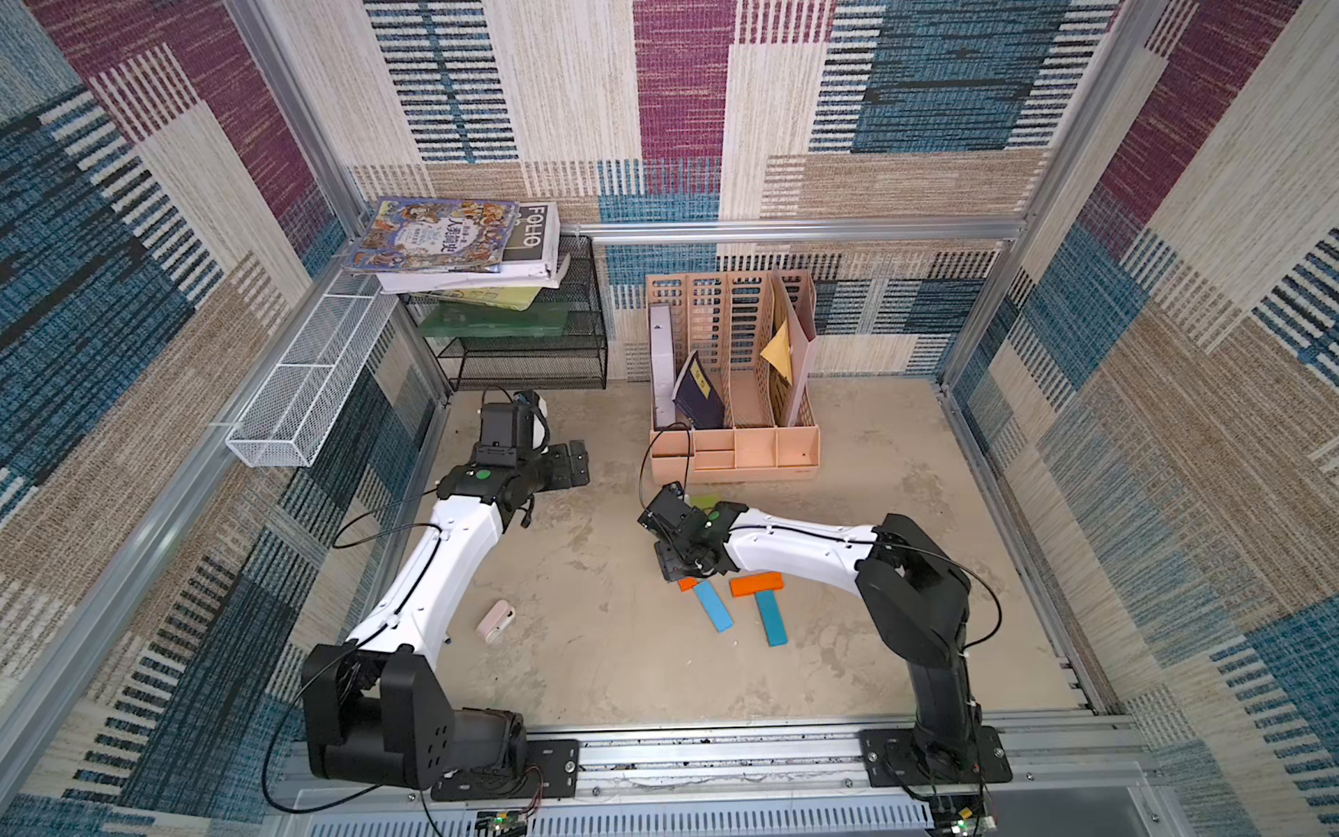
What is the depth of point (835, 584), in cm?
56.6
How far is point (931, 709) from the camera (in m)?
0.614
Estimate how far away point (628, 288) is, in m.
1.076
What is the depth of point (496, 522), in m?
0.564
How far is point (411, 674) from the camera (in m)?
0.404
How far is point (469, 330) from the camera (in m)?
0.959
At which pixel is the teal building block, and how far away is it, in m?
(774, 629), 0.876 m
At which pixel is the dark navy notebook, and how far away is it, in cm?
(695, 393), 106.6 cm
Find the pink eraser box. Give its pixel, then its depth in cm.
(491, 628), 85.5 cm
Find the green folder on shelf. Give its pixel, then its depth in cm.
(466, 318), 99.2 cm
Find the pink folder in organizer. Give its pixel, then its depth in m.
(797, 291), 1.086 m
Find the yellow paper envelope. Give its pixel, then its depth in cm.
(776, 351), 92.5 cm
